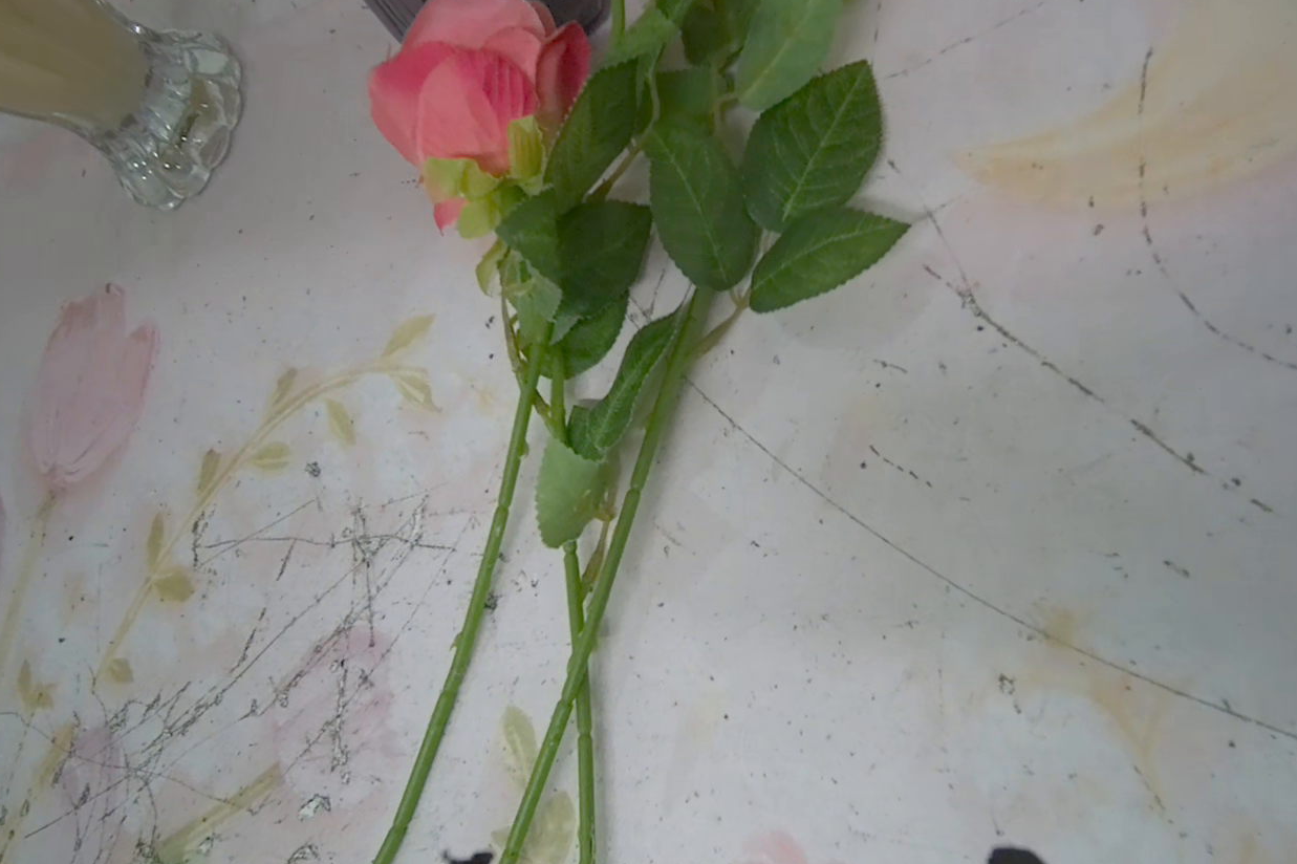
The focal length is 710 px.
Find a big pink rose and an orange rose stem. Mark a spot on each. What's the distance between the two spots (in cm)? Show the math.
Big pink rose: pixel (487, 66), depth: about 23.1 cm
Orange rose stem: pixel (528, 385), depth: about 24.3 cm
Gap in the image plane: about 9.6 cm
Depth gap = 24.3 - 23.1 = 1.2 cm
Distance = sqrt(gap in the image plane^2 + depth gap^2) = sqrt(9.6^2 + 1.2^2) = 9.7 cm
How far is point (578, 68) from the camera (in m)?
0.25
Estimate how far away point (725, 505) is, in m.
0.23
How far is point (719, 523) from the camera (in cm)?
23.1
